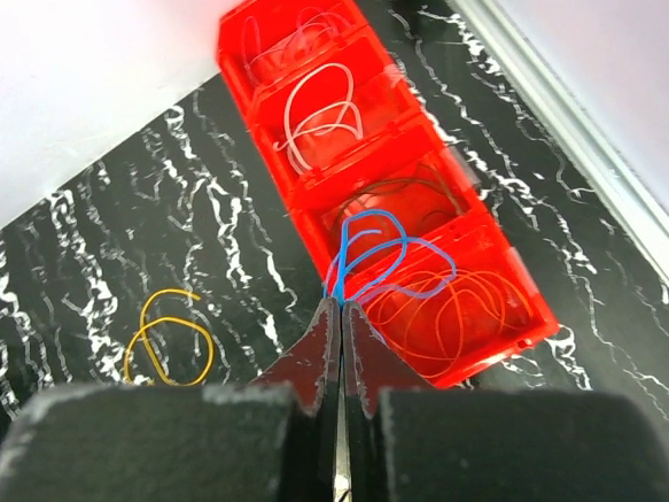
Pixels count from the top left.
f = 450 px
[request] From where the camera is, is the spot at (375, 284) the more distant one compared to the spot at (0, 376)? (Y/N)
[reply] N.
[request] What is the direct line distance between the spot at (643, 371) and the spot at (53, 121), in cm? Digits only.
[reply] 71.5
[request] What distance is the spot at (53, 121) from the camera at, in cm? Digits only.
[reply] 55.9
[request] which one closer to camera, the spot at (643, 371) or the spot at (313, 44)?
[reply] spot at (643, 371)
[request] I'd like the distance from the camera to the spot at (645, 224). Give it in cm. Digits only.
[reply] 44.2
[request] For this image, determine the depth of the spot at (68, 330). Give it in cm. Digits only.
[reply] 61.5
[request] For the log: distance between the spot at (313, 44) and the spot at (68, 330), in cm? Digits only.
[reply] 50.3
